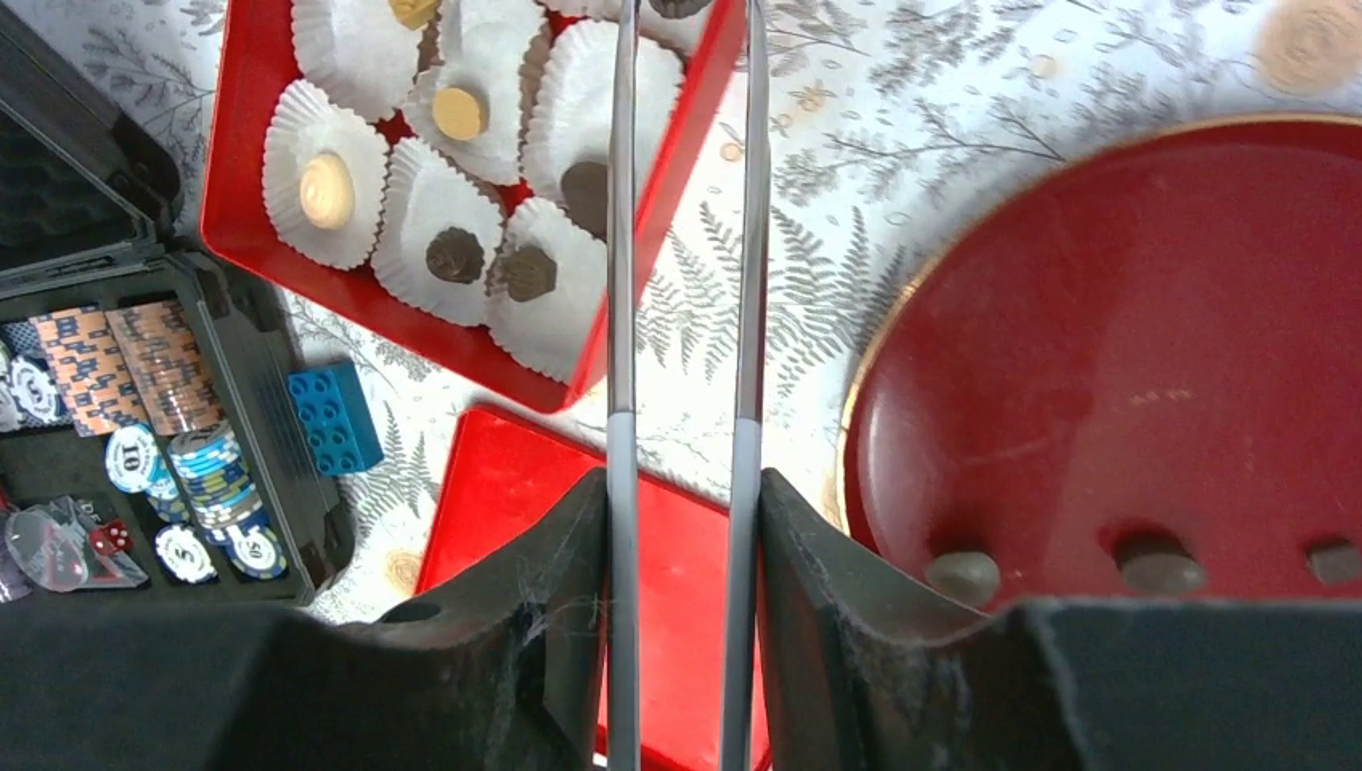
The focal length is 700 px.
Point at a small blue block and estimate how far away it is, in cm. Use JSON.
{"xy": [336, 418], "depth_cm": 39.9}
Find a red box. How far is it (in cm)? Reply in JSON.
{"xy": [243, 179], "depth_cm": 33.7}
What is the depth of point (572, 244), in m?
0.34
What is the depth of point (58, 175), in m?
0.34
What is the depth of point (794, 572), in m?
0.09
